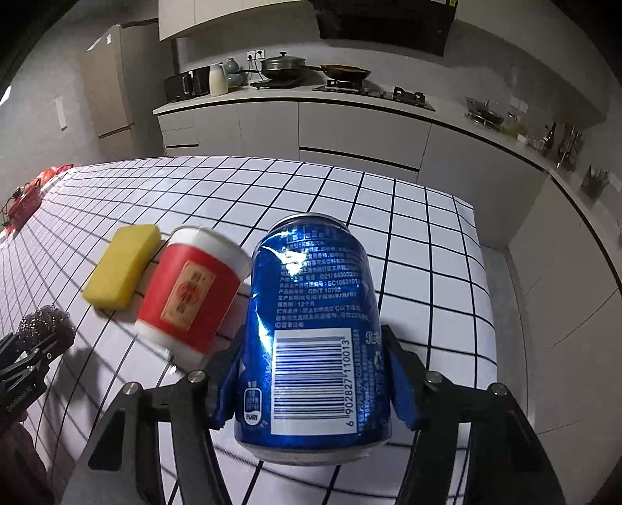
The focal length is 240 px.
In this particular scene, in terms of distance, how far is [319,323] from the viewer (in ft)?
0.28

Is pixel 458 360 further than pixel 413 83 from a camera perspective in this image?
No

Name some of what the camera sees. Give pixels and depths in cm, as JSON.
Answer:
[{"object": "sponge", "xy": [124, 264], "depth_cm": 18.0}, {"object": "blue soda can", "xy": [315, 334], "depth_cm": 8.3}, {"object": "cup", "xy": [194, 295], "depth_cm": 13.3}]

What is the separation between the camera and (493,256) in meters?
1.39

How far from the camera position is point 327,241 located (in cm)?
10.8

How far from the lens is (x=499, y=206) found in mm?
1181

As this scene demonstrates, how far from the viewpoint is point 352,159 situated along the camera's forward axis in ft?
4.44

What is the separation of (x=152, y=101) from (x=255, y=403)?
2430 millimetres

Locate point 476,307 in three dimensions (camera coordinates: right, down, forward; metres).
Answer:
(0.154, 0.037, 0.185)

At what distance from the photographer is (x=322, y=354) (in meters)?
0.08

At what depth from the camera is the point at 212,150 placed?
5.131ft

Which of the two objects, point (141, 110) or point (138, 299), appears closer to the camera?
point (138, 299)

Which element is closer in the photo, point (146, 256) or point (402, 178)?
point (146, 256)

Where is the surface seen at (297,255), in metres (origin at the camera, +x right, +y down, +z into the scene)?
(-0.007, -0.006, 0.103)

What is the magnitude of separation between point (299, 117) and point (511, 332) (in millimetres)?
1808

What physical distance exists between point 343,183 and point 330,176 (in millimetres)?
25

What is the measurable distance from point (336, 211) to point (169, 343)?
0.21 metres

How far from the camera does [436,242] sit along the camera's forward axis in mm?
236
